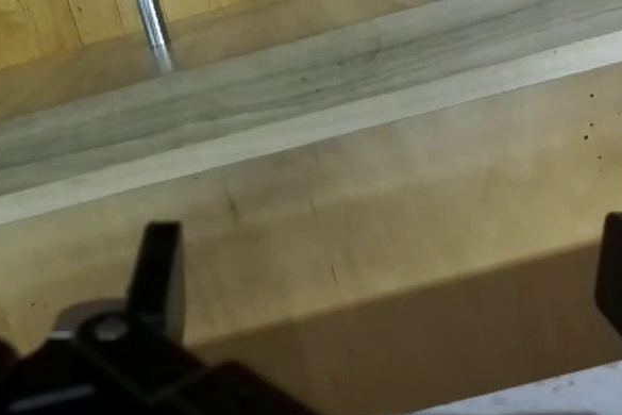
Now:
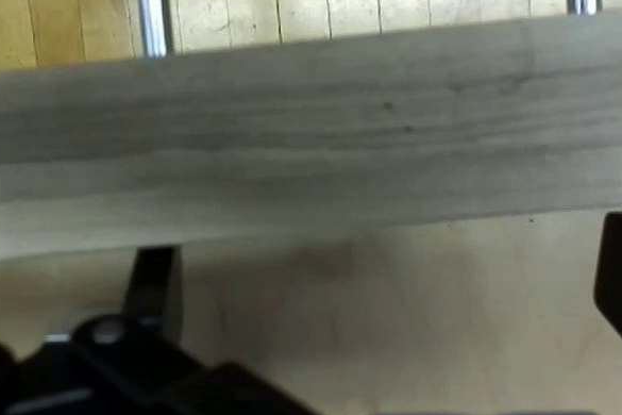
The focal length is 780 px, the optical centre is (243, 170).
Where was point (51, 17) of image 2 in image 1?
out of view
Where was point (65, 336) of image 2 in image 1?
on the gripper
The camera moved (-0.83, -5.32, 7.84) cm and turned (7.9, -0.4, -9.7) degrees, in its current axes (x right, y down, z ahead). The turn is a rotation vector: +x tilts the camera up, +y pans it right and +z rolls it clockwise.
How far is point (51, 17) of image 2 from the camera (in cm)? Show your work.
Match in image 1: out of view, so can't triangulate
Depth by eye ≈ 90.2 cm
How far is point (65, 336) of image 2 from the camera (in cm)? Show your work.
Match in image 1: it moves with the camera, so can't triangulate
Depth by eye ≈ 11.8 cm
